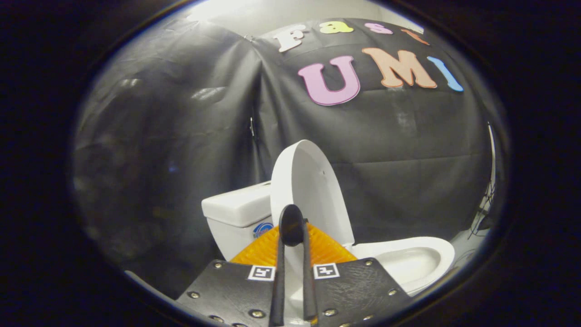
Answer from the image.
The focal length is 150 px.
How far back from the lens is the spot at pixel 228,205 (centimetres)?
16 centimetres
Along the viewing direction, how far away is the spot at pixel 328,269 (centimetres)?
6 centimetres
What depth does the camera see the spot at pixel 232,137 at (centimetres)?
59 centimetres
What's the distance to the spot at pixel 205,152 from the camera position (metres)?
0.51 metres
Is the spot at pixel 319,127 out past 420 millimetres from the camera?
yep
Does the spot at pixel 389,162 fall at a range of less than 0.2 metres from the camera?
nope
